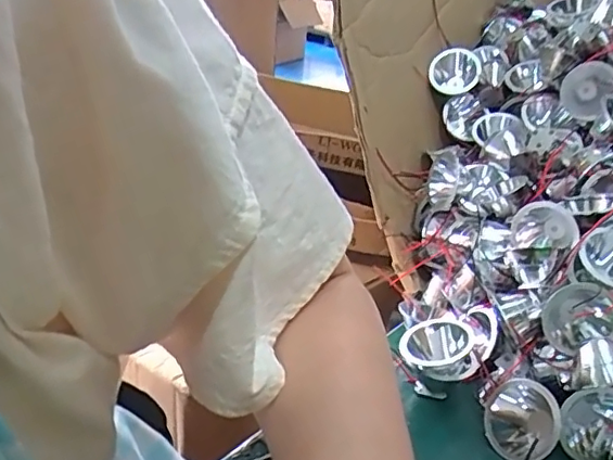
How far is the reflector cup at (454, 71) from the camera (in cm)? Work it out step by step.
Opposite edges: (427, 71), (481, 71)
True size: about 4.8 cm
Size in pixels = 481 - 427 = 54 px
Focal length: about 620 px
Distance = focal length * true size / size in pixels = 620 * 4.8 / 54 = 55.1 cm
